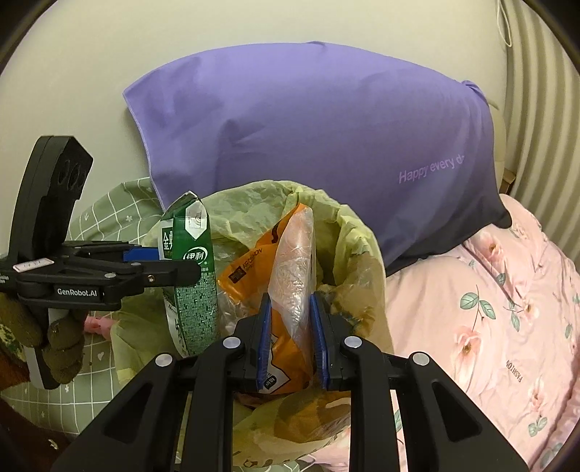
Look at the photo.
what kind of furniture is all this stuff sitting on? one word Bed
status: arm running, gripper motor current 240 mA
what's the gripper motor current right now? The gripper motor current is 240 mA.
Work out how far the spot at <288, 310> is from the camera's viewpoint. roughly 0.102 metres
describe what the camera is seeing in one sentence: A black gripper holds a green carton at the opening of a pale green plastic bag with an orange packet inside, with a purple pillow and pink floral fabric behind.
hey which is further back, the spot at <314, 327> or the spot at <302, 165> the spot at <302, 165>
Please report the distance between the lens and the purple pillow at <319, 145>. roughly 0.309 metres
Which sits further from the lens, the spot at <136, 150> or the orange snack packet at <286, 275>? the spot at <136, 150>
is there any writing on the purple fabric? Yes, it has the words "Happy every" on it.
